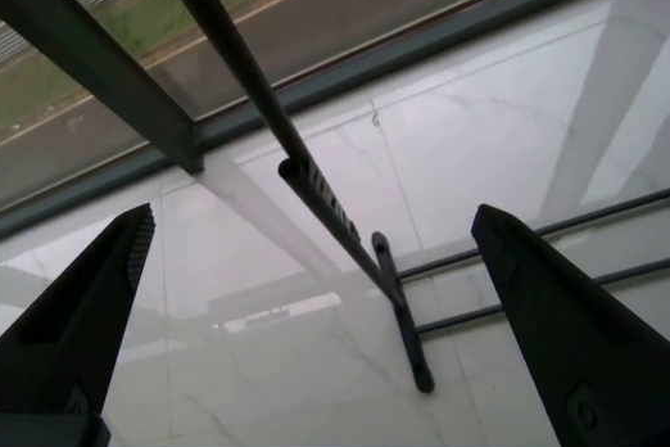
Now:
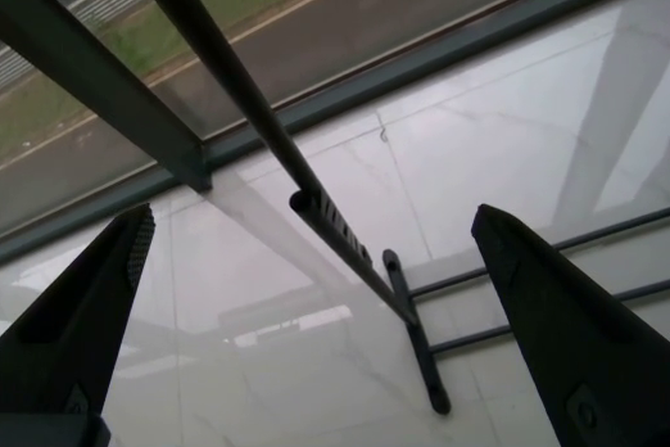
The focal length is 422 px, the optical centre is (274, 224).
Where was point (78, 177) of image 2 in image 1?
[69, 157]
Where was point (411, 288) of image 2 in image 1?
[399, 270]
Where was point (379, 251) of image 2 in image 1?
[368, 233]
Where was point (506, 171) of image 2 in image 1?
[494, 157]
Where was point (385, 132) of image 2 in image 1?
[377, 117]
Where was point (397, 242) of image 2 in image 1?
[386, 223]
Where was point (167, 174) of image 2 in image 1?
[159, 154]
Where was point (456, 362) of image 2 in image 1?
[440, 343]
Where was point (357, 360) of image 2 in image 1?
[344, 340]
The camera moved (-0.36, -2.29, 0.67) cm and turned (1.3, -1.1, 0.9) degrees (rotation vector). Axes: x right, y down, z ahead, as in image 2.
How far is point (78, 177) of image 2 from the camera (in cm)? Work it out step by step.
Same point in image 1: (69, 157)
Lens distortion: small
With the camera's turn undone = (69, 157) rotated by (-1.3, 1.1, -0.9) degrees = (79, 170)
Disparity in y = 170 - 177 = -7 px, too small to triangulate
Depth by eye ≈ 135.5 cm
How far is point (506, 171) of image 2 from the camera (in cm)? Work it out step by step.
Same point in image 1: (494, 157)
Lens distortion: small
With the camera's turn undone = (494, 157) rotated by (-1.3, 1.1, -0.9) degrees = (503, 163)
Disparity in y = 163 - 171 = -8 px, too small to triangulate
Depth by eye ≈ 105.2 cm
